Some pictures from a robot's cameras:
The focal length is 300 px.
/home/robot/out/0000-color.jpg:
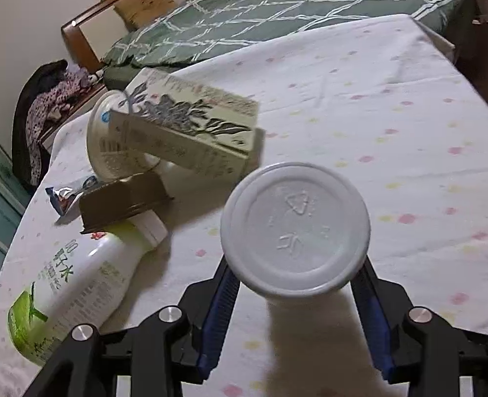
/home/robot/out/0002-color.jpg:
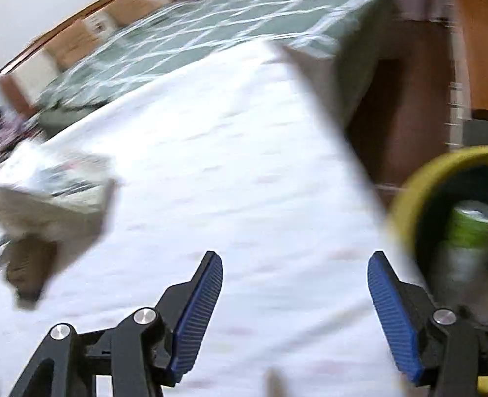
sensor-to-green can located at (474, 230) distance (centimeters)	22.4
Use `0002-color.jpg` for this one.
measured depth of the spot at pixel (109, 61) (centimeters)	175.7
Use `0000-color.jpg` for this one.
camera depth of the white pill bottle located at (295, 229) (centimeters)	9.5
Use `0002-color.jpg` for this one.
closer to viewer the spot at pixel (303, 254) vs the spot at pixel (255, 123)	spot at pixel (303, 254)
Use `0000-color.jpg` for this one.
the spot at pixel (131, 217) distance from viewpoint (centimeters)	20.5
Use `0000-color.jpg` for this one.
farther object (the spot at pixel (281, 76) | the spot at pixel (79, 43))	spot at pixel (79, 43)
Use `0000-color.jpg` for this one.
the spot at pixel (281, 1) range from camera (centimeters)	142.2
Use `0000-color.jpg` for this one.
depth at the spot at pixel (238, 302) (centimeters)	17.8
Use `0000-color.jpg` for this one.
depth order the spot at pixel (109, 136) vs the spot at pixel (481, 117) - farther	spot at pixel (109, 136)
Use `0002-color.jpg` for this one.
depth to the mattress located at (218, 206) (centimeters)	23.2
